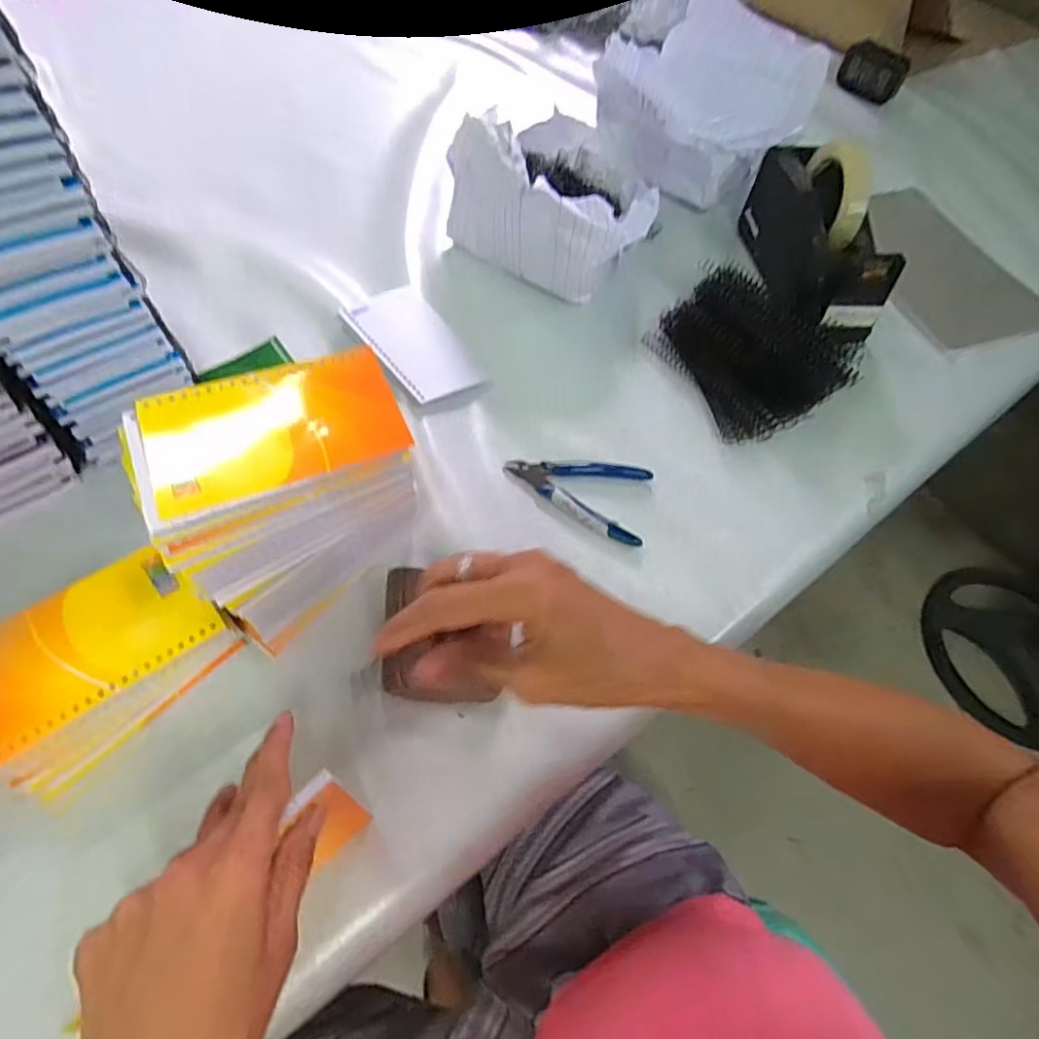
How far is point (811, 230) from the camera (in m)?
0.540
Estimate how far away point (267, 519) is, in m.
0.319
